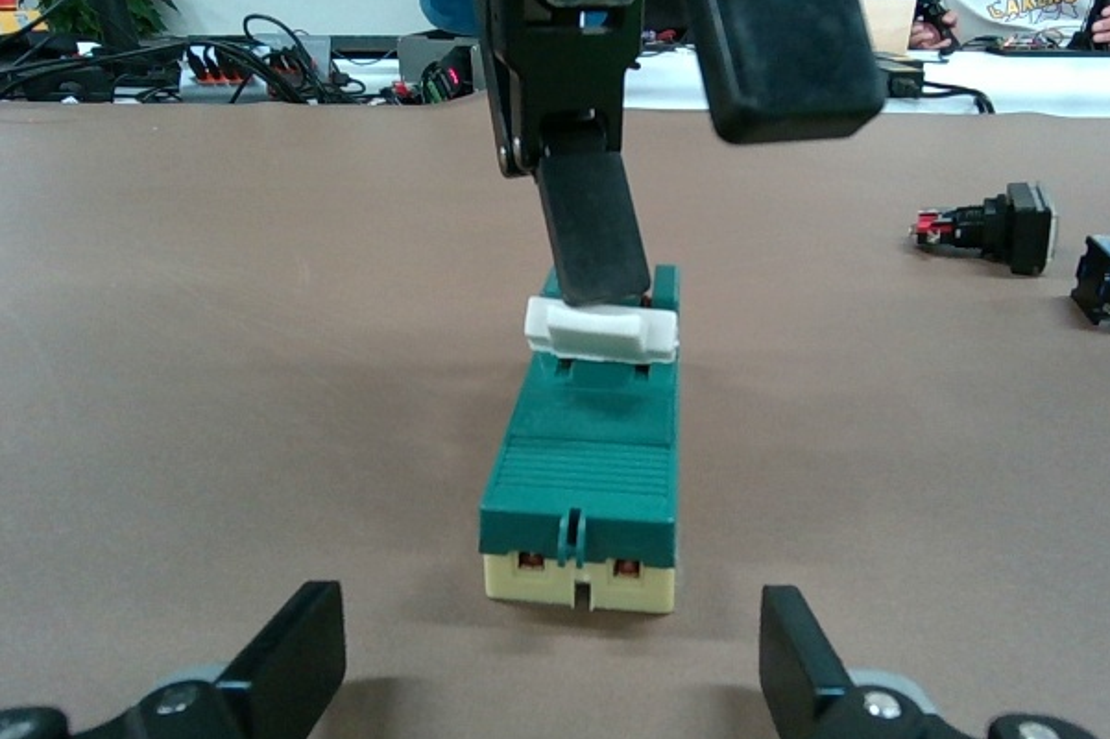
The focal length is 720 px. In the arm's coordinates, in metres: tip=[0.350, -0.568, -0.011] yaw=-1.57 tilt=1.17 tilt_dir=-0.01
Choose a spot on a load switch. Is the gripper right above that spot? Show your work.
Load switch: at (582, 457)
Spot straight below the gripper: (551, 625)
Offset right in the picture ~ 0.007 m
Offset up in the picture ~ 0.022 m
Picture right, in the arm's axes = (cos(yaw), sin(yaw)) = (cos(-1.57), sin(-1.57)) = (0.001, -1.000)
Picture up, in the arm's axes = (-sin(yaw), cos(yaw)) = (1.000, 0.001)
Move = offset right * picture right + offset up * picture up = 0.007 * (0.001, -1.000) + 0.022 * (1.000, 0.001) = (0.022, -0.007) m
Target = tip + move = (0.350, -0.568) + (0.022, -0.007) = (0.372, -0.575) m
Distance to move = sqrt(0.022**2 + (-0.007)**2) = 0.023 m
Lined up (within 0.02 m)? 0.023 >= 0.02, so no
